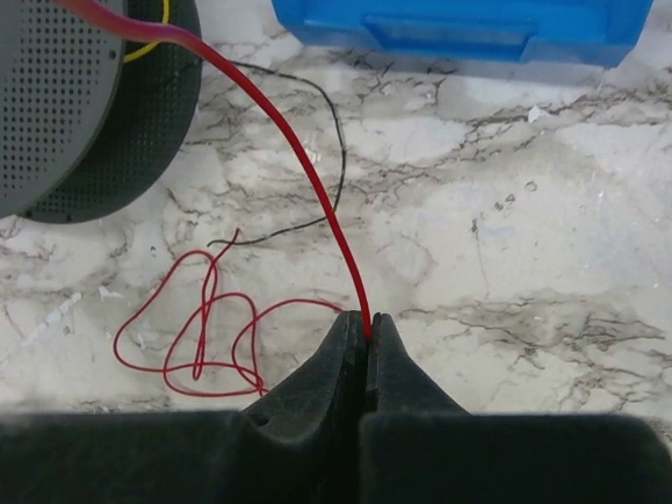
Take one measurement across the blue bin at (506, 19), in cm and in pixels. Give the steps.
Actual size: about 14.9 cm
Opposite edges: (281, 22), (643, 22)
Size in the image = 643 - 281 = 362 px
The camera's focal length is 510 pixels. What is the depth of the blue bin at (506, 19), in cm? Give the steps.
Depth = focal length * actual size / size in the image = 510 * 14.9 / 362 = 21.0 cm
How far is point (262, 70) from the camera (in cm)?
28.0
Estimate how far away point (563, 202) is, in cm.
25.9
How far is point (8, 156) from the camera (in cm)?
24.3
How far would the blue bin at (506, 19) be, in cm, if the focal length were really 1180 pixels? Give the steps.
Depth = focal length * actual size / size in the image = 1180 * 14.9 / 362 = 48.6 cm
